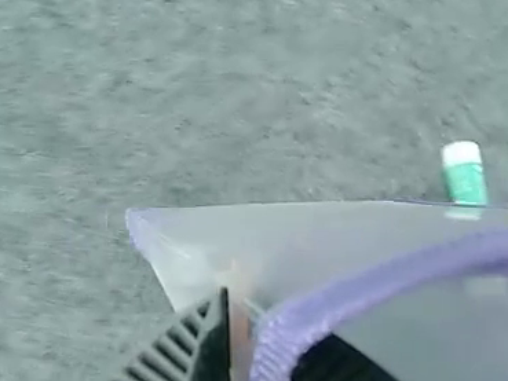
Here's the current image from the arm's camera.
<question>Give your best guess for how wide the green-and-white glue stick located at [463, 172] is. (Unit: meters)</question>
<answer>It measures about 0.021 meters.</answer>
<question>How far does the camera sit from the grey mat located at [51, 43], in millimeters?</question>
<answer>The depth is 336 millimeters.</answer>
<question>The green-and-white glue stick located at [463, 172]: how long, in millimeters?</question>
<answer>About 36 millimeters.</answer>
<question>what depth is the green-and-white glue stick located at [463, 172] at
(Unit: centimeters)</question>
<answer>The camera is 33.3 centimeters from the green-and-white glue stick located at [463, 172].</answer>
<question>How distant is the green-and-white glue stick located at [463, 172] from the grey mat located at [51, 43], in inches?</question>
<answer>It's about 9.1 inches.</answer>
